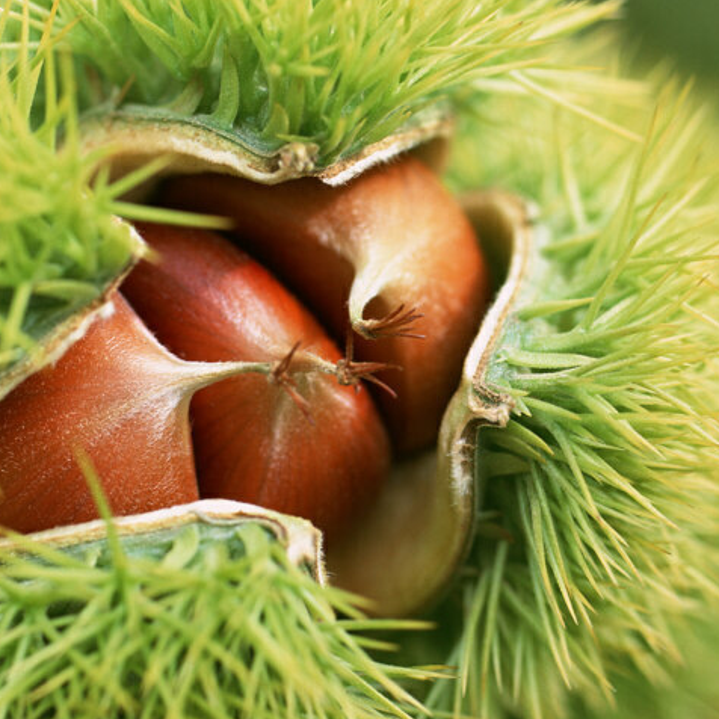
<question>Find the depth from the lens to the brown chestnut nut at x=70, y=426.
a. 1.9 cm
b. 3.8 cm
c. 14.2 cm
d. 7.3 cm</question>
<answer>c</answer>
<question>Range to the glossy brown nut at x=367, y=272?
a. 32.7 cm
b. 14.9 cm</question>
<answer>b</answer>
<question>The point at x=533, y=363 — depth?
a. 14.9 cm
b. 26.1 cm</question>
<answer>a</answer>
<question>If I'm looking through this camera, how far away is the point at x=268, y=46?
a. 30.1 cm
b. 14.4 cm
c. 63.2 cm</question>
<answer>b</answer>
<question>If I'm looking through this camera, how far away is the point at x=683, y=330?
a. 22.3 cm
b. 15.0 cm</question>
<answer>b</answer>
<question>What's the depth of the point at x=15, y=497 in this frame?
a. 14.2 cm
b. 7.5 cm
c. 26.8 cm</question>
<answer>a</answer>
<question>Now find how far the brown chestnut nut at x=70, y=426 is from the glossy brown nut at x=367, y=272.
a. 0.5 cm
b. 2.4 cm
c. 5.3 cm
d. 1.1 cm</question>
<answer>b</answer>
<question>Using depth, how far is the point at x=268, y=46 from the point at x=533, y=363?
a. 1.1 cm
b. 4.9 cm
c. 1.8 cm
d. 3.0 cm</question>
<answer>d</answer>
